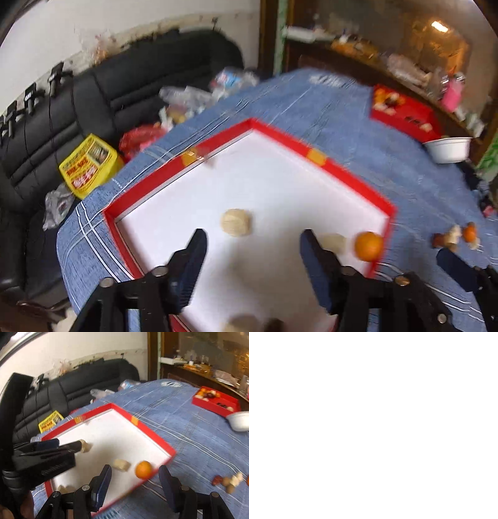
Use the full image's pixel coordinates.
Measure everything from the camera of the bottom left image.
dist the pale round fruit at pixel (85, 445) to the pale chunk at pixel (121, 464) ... 0.11 meters
